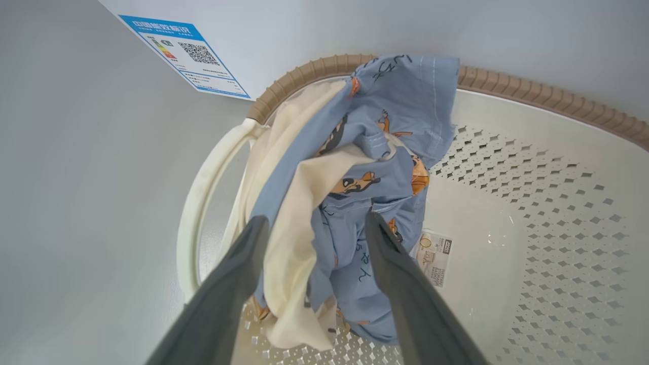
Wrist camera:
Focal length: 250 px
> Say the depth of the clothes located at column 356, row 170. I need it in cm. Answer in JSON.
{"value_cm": 13.6}
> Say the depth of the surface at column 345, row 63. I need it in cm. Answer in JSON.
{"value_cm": 15.7}
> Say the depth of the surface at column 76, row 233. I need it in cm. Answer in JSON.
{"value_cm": 29.8}
